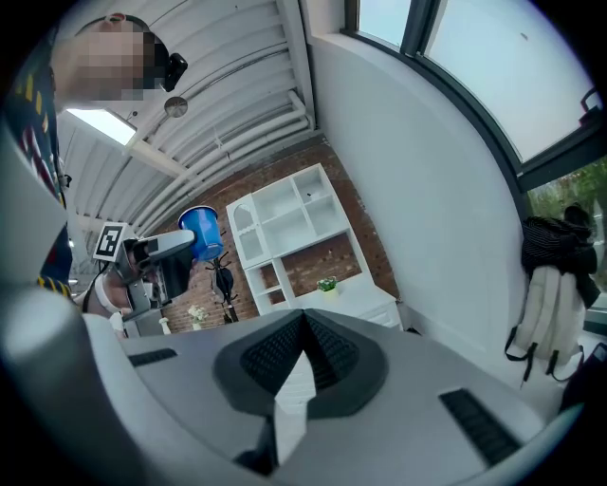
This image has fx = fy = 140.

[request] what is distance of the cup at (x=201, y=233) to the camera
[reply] 207 mm
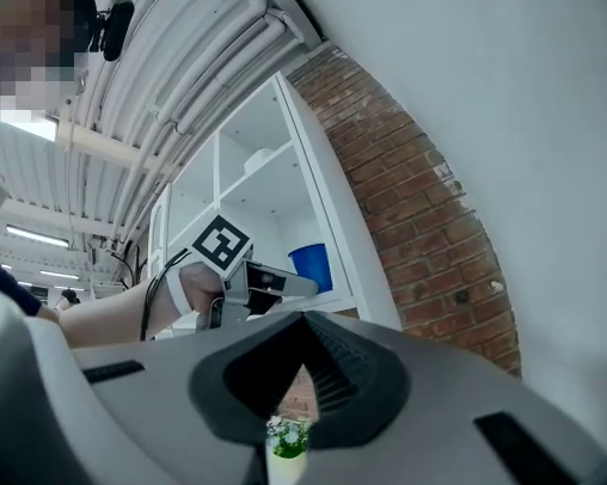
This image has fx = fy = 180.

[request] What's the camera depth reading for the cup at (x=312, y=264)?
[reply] 292 mm
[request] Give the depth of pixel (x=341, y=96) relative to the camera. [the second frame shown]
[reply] 662 mm
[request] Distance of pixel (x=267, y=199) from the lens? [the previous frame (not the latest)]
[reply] 1484 mm
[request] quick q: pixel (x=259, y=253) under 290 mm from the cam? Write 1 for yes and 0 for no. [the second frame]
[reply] 0
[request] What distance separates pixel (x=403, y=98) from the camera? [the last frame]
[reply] 469 mm
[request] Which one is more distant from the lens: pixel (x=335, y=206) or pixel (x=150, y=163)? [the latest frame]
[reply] pixel (x=150, y=163)
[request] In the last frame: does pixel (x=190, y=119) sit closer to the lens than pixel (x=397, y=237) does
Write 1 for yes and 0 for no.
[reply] 0
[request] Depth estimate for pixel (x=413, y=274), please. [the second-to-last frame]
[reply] 986 mm
